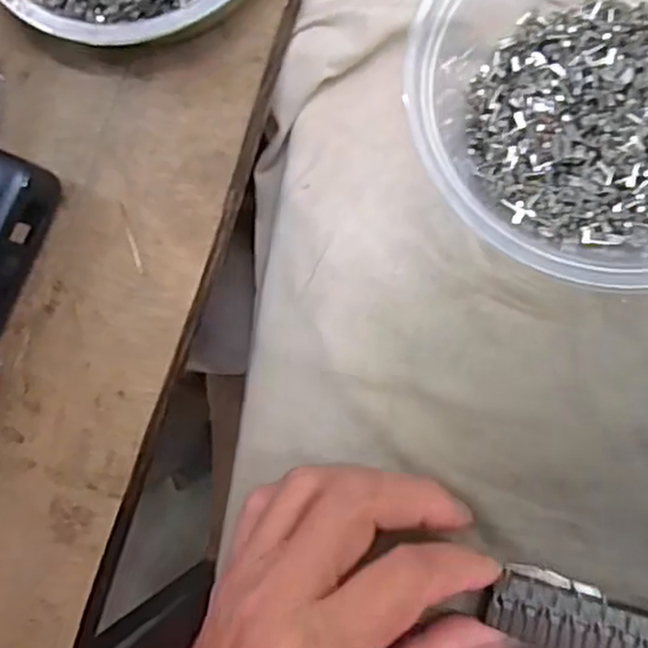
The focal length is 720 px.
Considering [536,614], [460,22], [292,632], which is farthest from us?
[460,22]

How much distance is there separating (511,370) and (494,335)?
0.014 metres

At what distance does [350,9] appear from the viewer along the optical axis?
10.70 inches

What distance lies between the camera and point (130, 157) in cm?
27.0

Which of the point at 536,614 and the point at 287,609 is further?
the point at 536,614

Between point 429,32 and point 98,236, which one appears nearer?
point 429,32

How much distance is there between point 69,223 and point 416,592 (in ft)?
0.570

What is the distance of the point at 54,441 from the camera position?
0.879 ft

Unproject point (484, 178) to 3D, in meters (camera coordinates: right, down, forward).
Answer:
(0.060, -0.054, 0.262)

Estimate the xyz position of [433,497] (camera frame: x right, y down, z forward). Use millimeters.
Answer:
(37, 56, 244)

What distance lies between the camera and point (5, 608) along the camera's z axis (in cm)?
26.8

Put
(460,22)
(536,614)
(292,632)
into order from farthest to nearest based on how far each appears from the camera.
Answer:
1. (460,22)
2. (536,614)
3. (292,632)

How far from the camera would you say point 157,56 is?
266 millimetres

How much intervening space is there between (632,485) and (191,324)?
16.4 cm

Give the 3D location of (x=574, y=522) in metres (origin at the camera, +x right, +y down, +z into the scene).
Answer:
(0.087, 0.068, 0.254)

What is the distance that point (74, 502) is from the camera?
26.5cm

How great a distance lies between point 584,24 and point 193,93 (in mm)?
149

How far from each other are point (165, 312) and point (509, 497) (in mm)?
138

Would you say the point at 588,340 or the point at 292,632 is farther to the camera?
the point at 588,340

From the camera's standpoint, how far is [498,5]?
0.901 feet

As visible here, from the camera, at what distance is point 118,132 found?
0.892 ft

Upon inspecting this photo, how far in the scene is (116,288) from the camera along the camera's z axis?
10.40 inches

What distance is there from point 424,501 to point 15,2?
0.221 metres
